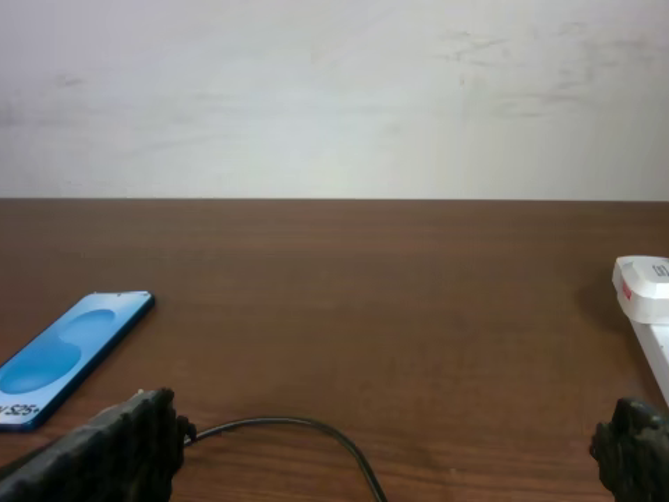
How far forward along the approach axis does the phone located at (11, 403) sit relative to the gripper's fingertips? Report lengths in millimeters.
173 millimeters
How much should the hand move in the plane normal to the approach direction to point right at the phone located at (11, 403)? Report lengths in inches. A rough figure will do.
11 inches to the left / 6 inches down
